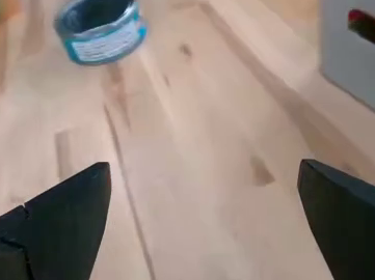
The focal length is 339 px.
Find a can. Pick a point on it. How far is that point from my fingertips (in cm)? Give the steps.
Where the fingertips would meet: pixel (212, 179), depth ≈ 10.9 cm
Can: pixel (99, 26), depth ≈ 30.7 cm
Forward = object depth - fingertip depth = 30.7 - 10.9 = 19.8 cm
Right of the fingertips ≈ -8.4 cm
Down from the fingertips ≈ -10.6 cm
Total distance = √(forward² + right² + down²) = √(19.8² + (-8.4)² + (-10.6)²) = 24.0 cm
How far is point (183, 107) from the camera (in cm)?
26.2
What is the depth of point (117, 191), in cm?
22.4
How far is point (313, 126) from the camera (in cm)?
22.7
